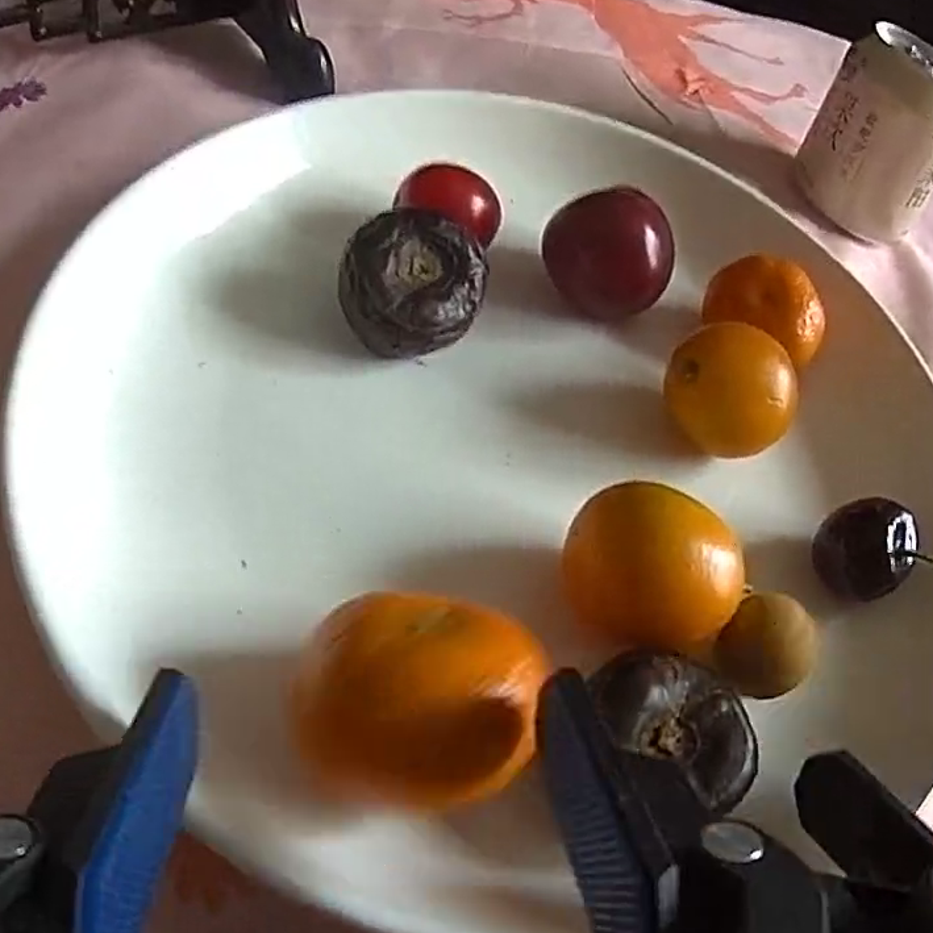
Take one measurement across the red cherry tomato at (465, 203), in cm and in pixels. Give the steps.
Actual size ≈ 3.0 cm
Endpoints: (408, 176), (501, 220)
Size in pixels = sqrt((501 - 408)^2 + (220 - 176)^2) = 103 px
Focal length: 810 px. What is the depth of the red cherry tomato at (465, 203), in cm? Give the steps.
Depth = focal length * actual size / size in pixels = 810 * 3.0 / 103 = 23.6 cm
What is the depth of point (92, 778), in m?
0.09
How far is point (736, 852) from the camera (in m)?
0.07
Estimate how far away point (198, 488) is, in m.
0.19
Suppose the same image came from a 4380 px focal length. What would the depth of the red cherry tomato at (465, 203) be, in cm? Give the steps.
Depth = focal length * actual size / size in pixels = 4380 * 3.0 / 103 = 127.6 cm
